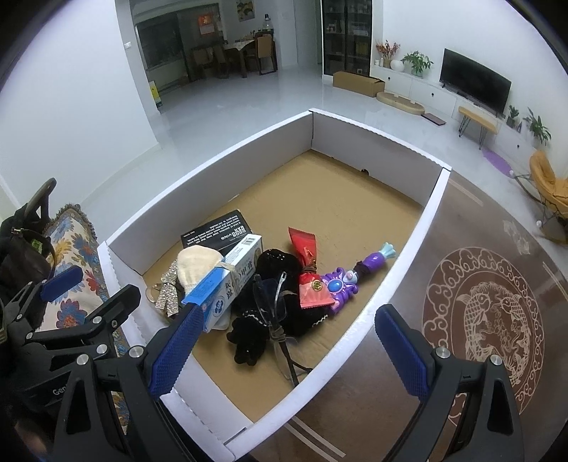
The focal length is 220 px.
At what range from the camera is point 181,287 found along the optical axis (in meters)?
0.266

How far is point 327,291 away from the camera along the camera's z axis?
28.4cm

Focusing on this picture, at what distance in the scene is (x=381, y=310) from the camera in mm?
101

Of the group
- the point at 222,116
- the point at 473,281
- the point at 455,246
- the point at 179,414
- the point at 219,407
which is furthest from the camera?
the point at 222,116

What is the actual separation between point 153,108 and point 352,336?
3297mm

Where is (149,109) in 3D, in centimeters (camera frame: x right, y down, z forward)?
(-183.8, -179.4, 210.0)

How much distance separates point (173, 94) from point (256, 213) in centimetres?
416.1

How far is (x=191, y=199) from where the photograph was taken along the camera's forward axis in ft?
1.106

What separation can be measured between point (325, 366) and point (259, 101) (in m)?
2.562

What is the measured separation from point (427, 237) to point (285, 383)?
13.39 inches

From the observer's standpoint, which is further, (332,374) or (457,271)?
(457,271)

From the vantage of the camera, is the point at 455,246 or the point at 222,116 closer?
the point at 455,246

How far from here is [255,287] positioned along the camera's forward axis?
0.251 metres

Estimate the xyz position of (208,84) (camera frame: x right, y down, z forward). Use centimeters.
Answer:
(-136.4, -277.2, 291.2)

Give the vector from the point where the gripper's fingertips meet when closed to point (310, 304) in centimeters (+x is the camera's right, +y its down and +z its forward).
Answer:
(2.9, 3.9, 13.5)

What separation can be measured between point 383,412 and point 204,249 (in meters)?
0.325

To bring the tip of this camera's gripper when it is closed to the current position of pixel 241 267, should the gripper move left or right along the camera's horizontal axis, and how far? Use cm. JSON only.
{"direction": "left", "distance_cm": 5.9}

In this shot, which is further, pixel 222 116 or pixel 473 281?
pixel 222 116

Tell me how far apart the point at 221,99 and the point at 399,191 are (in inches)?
107.21

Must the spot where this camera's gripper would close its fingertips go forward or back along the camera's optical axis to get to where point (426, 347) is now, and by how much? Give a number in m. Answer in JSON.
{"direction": "back", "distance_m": 0.060}

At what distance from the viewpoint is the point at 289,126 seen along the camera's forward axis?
412mm

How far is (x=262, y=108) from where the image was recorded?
1.907 m

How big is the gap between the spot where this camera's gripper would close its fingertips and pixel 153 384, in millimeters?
90

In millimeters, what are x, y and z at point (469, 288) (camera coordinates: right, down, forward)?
(318, 78, 278)

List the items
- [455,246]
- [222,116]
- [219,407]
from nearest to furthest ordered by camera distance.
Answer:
[219,407] < [455,246] < [222,116]

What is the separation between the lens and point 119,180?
1.391 meters

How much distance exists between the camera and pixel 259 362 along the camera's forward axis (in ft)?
0.836
